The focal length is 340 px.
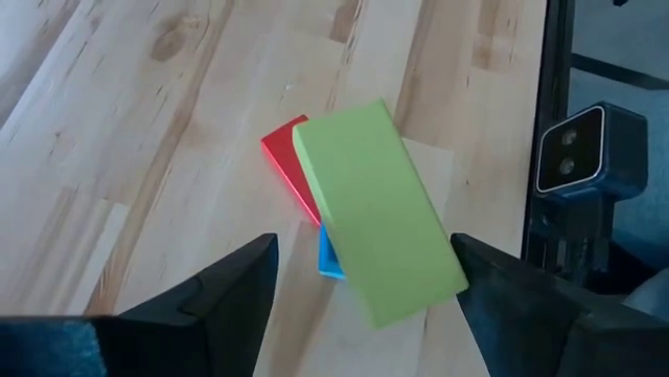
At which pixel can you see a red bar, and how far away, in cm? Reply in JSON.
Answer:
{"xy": [287, 163], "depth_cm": 19.0}

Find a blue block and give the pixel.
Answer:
(328,258)

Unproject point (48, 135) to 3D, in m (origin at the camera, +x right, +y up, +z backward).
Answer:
(-0.169, 0.033, -0.196)

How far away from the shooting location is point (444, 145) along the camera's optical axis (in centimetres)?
21.9

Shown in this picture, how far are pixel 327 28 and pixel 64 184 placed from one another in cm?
18.9

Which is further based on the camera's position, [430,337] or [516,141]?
[516,141]

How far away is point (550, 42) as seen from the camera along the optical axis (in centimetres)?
25.1

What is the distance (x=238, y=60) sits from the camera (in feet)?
0.726

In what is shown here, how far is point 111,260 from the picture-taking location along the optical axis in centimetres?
18.2

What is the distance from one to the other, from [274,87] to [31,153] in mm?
145

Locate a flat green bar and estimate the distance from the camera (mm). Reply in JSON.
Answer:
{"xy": [378, 209], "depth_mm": 94}

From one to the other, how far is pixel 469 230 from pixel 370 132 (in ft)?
0.441

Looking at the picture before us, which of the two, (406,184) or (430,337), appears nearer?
(406,184)

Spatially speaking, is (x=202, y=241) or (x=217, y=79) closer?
(x=202, y=241)

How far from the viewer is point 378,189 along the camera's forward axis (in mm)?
95

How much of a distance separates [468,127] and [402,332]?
136 millimetres

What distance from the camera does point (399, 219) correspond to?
93 millimetres

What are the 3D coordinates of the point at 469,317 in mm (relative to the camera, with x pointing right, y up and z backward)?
(37, -35, -94)

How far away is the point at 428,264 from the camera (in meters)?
0.091

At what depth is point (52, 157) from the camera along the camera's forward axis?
193 millimetres
